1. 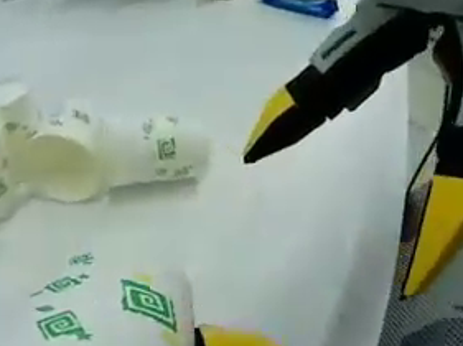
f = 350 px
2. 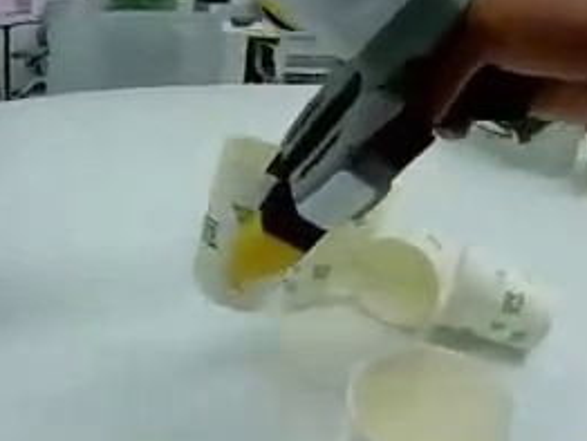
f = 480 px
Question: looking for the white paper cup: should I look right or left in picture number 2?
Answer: Right

